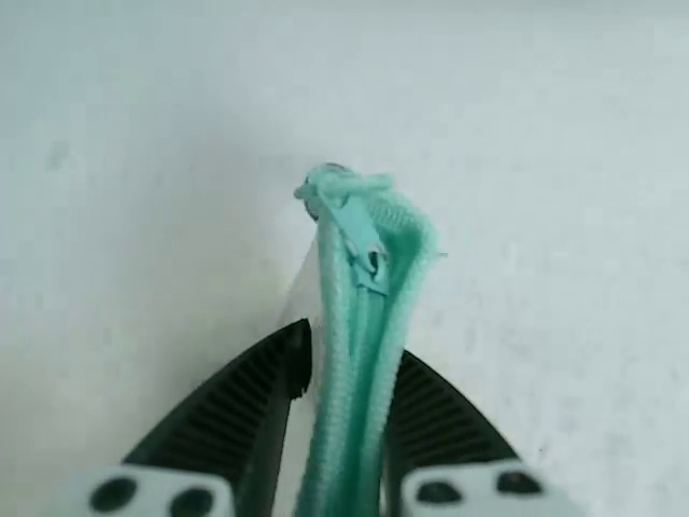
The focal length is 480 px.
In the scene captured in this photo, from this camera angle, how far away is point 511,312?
0.284m

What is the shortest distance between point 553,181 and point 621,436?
0.487 ft

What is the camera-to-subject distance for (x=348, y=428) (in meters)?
0.107

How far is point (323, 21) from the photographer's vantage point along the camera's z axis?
333mm

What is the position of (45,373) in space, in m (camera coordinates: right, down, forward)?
(-0.202, 0.075, 0.318)

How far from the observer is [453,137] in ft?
1.004

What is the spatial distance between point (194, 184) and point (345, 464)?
10.38 inches

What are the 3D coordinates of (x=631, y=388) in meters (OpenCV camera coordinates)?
(0.152, 0.072, 0.269)

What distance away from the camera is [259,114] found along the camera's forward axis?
0.328 meters

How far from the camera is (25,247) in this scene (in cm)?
33.6

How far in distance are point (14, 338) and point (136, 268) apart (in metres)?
0.096

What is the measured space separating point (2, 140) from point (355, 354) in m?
0.369

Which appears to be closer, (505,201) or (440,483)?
(440,483)

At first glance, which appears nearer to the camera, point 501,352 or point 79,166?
point 501,352

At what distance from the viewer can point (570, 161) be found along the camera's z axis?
29.4 centimetres

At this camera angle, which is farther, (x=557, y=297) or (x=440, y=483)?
(x=557, y=297)

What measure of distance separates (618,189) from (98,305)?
33.3 cm

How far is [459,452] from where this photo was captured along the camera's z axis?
8.6 centimetres

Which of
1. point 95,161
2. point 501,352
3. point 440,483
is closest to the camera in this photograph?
point 440,483

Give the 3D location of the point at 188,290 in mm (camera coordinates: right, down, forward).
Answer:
(-108, 20, 314)

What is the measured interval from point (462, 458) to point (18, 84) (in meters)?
0.418

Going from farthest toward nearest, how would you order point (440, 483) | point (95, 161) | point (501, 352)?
point (95, 161)
point (501, 352)
point (440, 483)

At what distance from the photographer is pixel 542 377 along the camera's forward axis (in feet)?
0.905
